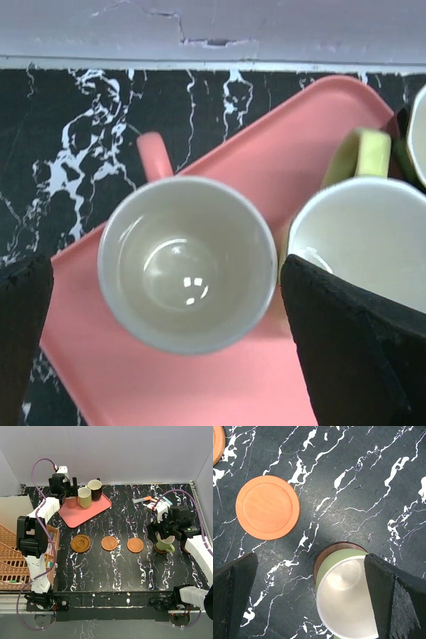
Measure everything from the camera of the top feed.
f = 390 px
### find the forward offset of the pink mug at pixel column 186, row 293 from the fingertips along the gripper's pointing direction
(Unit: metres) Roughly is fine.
It's 0.04 metres.

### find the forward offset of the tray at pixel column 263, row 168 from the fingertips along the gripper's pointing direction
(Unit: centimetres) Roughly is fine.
I'd say 13 centimetres.

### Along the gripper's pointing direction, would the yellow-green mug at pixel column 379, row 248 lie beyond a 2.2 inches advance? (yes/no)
no

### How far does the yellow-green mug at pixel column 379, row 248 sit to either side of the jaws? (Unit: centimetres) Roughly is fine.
Roughly 10 centimetres right for the yellow-green mug at pixel column 379, row 248.

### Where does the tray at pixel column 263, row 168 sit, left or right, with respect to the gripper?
I'm going with right.

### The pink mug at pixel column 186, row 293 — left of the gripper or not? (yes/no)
no

